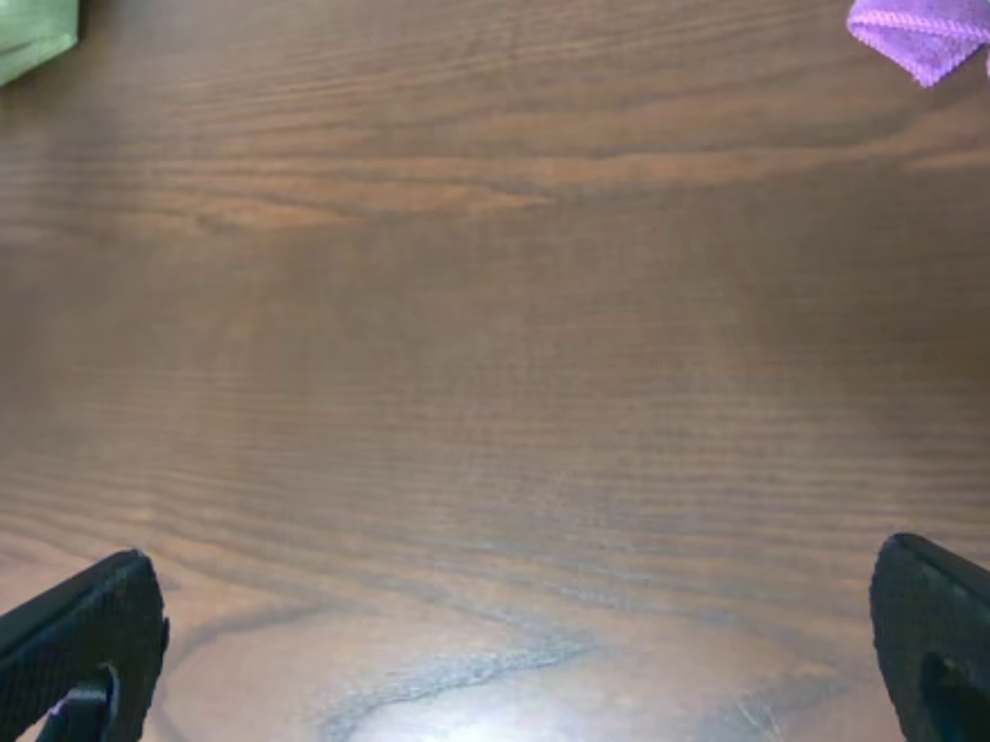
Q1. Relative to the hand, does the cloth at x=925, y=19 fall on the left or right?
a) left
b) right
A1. b

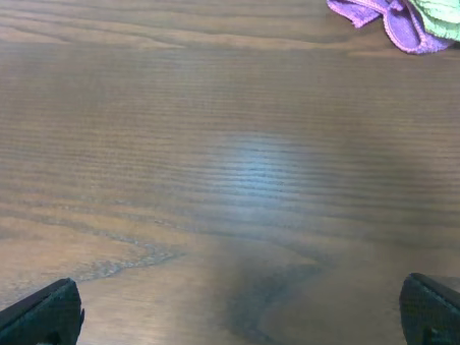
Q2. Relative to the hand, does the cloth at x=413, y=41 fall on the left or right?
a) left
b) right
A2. b

